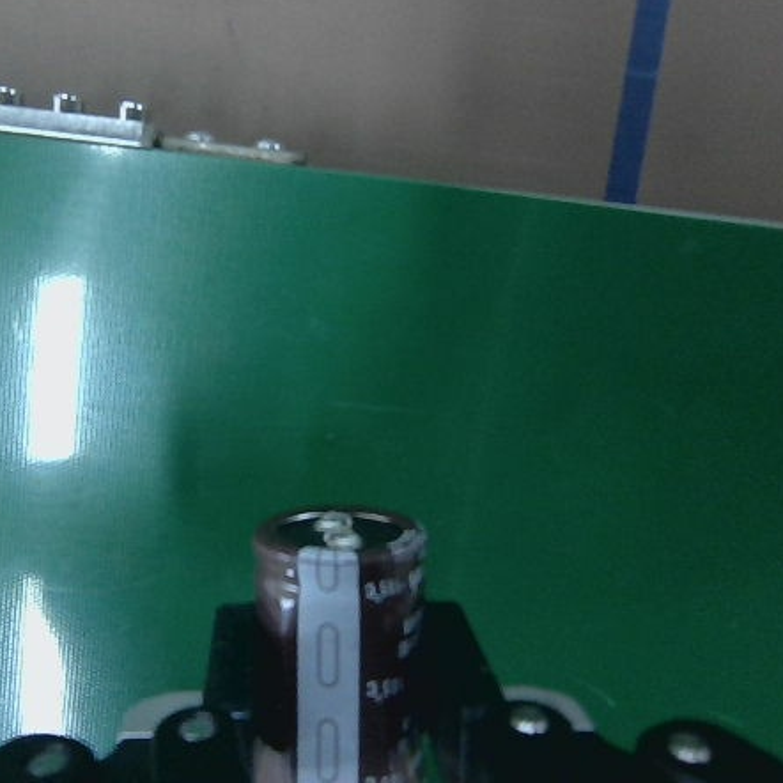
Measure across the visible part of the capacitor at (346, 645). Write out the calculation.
True size: about 2.6 cm
Edge pixels: (257, 645), (415, 645)
Size in pixels = 415 - 257 = 158 px
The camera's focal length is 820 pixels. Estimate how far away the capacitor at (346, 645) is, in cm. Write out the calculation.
Distance = focal length * true size / size in pixels = 820 * 2.6 / 158 = 13.5 cm
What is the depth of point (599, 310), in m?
0.190
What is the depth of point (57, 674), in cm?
20.1
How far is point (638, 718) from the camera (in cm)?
20.3
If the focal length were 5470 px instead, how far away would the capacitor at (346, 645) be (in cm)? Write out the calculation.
Distance = focal length * true size / size in pixels = 5470 * 2.6 / 158 = 90.0 cm
